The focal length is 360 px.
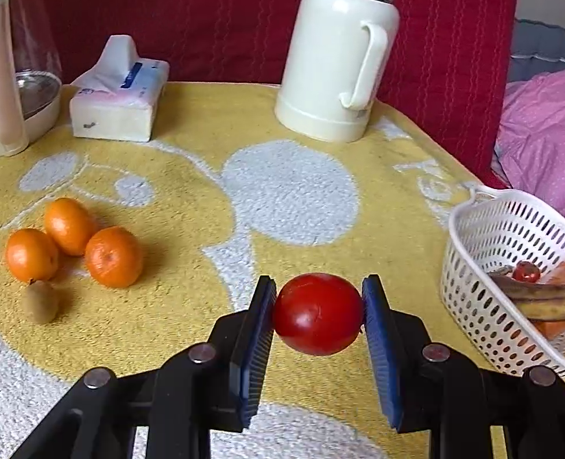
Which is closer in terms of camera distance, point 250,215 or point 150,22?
point 250,215

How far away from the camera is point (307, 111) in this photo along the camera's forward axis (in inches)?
16.31

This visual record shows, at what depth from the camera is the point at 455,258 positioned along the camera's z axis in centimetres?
21.6

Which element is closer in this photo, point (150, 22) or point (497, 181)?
point (150, 22)

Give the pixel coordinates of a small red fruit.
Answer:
[527,271]

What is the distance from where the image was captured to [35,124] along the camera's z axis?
303 mm

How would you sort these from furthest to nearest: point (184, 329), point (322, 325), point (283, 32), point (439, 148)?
point (283, 32)
point (439, 148)
point (184, 329)
point (322, 325)

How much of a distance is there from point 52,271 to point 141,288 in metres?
0.066

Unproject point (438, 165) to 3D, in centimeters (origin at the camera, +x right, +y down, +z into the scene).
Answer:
(20.7, -8.4, 43.5)

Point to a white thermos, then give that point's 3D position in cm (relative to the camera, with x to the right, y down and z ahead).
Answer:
(339, 44), at (6.0, -20.3, 35.0)

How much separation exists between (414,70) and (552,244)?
0.833m

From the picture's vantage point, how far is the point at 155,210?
0.908ft

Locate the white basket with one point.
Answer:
(472, 258)

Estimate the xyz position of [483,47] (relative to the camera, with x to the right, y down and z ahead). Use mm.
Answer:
(667, -603, 939)

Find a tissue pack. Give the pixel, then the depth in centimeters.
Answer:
(117, 97), 31.9 centimeters

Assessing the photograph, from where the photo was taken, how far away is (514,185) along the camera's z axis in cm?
112.2

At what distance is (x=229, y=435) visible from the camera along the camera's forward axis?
17.0 centimetres

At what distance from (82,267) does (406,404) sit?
0.770ft

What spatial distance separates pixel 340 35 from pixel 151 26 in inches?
23.91

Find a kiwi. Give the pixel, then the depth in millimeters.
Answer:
(40, 302), 179 millimeters

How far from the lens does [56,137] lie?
0.329 meters

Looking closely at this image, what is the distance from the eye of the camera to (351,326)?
0.109 metres

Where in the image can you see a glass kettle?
(1, 67)
